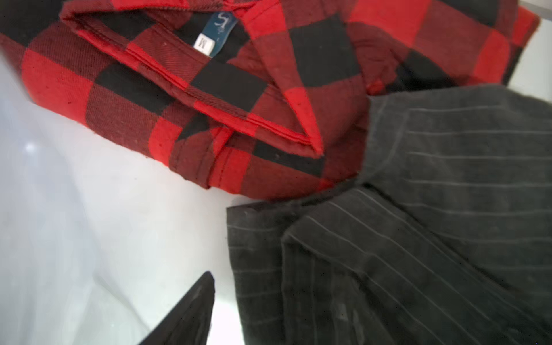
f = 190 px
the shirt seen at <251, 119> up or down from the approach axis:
up
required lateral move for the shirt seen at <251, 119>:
left
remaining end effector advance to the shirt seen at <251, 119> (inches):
1.8
